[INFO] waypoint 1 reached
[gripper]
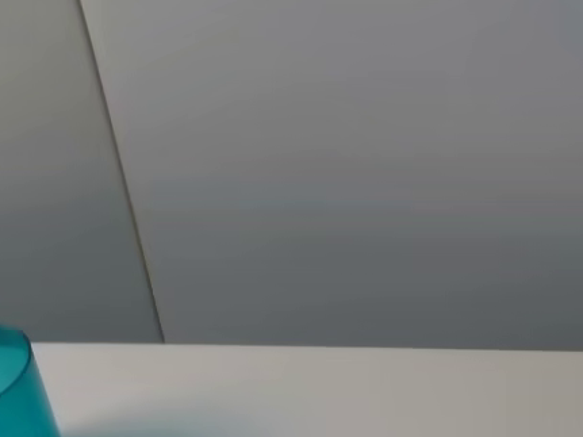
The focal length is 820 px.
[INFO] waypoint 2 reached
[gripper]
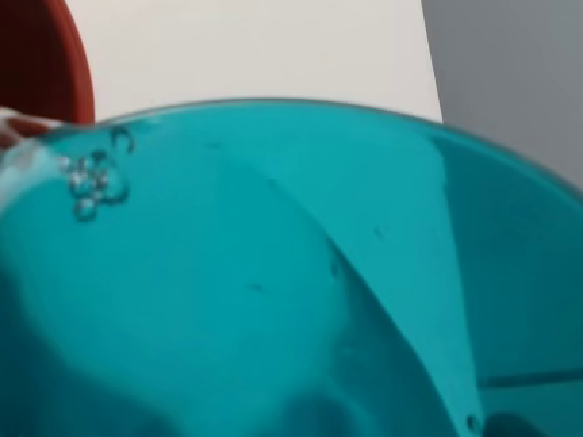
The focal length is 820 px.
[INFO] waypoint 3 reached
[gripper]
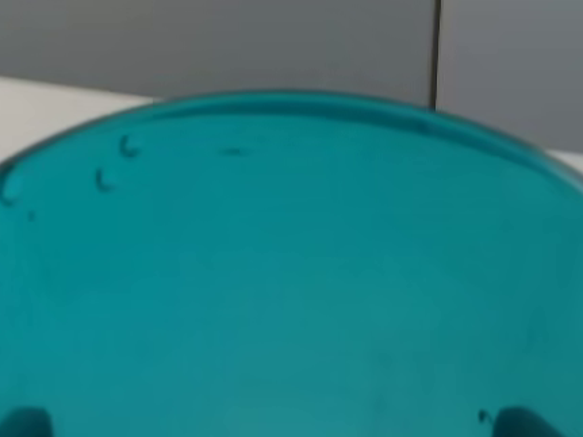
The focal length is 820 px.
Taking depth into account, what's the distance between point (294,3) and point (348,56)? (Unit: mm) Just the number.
46
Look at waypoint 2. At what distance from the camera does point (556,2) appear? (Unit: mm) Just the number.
461
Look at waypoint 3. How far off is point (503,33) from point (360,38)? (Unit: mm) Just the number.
83
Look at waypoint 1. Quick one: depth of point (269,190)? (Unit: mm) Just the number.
685
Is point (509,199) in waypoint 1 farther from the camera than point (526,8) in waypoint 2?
yes
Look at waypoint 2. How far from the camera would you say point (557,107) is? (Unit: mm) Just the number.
470
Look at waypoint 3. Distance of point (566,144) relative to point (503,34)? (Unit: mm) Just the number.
74
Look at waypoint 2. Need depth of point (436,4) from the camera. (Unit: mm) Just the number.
520
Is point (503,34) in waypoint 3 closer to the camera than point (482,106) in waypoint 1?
yes
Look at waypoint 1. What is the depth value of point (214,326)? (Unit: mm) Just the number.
790
